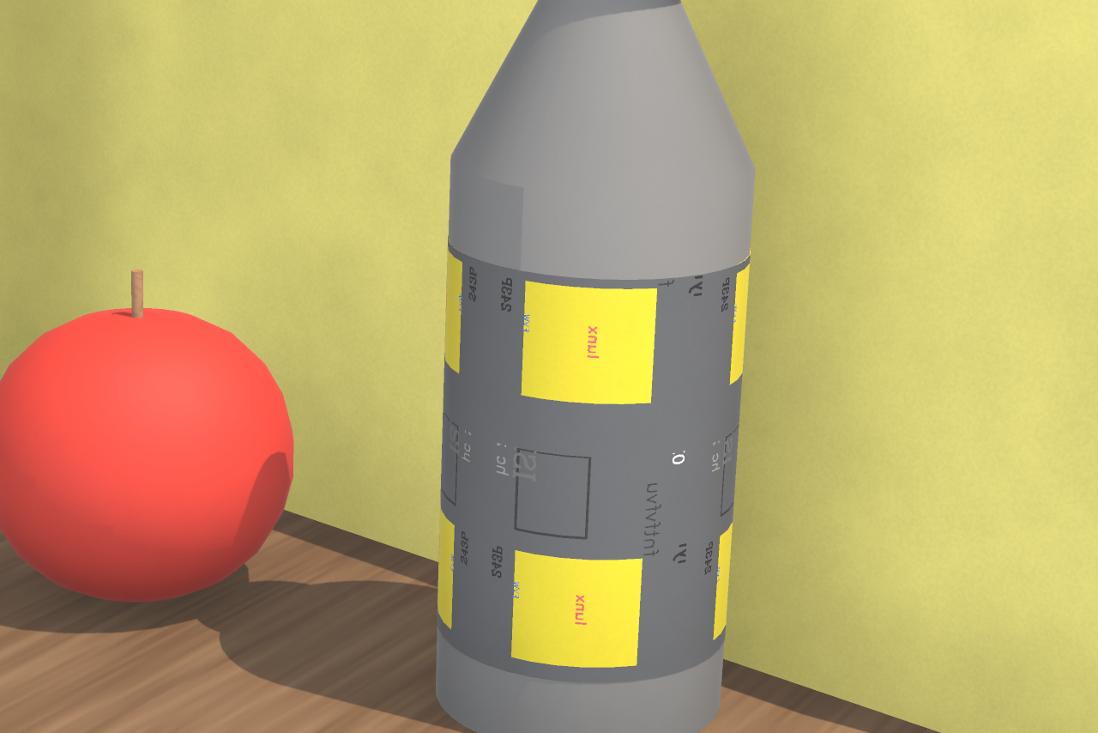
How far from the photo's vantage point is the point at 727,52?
46.5cm

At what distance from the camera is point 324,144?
54.0 centimetres

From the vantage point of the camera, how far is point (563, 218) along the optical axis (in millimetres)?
420

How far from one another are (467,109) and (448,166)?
14mm

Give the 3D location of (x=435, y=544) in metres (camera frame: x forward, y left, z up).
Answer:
(0.543, 0.026, -0.041)

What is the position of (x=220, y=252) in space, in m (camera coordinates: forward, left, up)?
(0.569, 0.080, 0.028)

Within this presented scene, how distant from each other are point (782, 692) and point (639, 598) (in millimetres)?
55

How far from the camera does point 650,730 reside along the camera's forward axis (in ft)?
1.480

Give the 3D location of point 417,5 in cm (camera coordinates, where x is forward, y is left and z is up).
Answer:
(51.4, 2.9, 7.9)

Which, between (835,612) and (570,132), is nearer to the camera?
(570,132)

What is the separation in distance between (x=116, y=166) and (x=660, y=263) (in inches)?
8.29

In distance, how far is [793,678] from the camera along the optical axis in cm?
48.5

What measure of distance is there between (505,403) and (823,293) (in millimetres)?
71

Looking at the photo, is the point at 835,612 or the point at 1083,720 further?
the point at 835,612

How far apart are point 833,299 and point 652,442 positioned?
0.053 meters

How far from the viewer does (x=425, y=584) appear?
0.530m

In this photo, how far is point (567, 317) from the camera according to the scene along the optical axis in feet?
1.394

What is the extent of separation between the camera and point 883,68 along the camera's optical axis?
443 mm

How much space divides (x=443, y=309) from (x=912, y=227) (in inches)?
4.88

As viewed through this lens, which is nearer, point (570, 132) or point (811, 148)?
point (570, 132)

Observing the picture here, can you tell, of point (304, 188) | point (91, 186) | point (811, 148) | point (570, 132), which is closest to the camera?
point (570, 132)

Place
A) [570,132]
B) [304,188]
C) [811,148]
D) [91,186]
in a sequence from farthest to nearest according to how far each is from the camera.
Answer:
[91,186], [304,188], [811,148], [570,132]

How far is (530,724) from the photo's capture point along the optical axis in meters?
0.449
